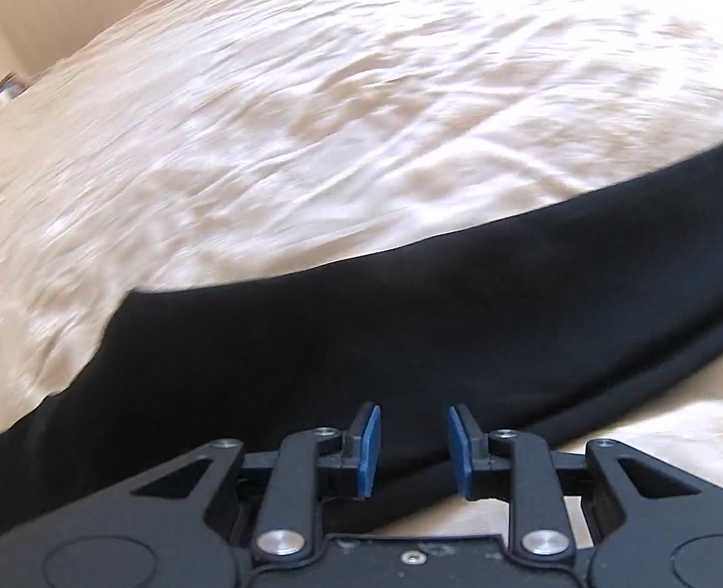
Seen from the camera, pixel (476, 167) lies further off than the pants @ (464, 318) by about 6.5 centimetres.
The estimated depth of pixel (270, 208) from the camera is 31.3 centimetres.
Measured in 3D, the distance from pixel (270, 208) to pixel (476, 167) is 14.6 centimetres.
